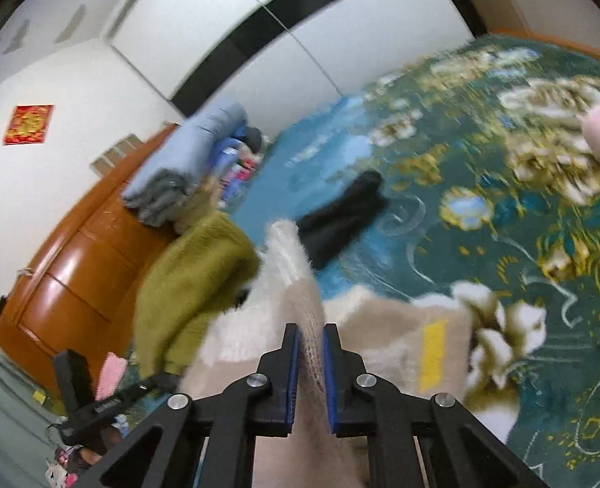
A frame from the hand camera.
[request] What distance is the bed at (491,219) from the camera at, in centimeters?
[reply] 23.6
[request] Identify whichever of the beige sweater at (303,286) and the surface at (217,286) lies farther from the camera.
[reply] surface at (217,286)
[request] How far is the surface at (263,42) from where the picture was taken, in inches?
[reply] 51.5
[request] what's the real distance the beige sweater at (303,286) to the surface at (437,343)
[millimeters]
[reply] 113
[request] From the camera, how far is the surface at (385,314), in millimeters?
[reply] 215
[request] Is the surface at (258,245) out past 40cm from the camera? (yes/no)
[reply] yes
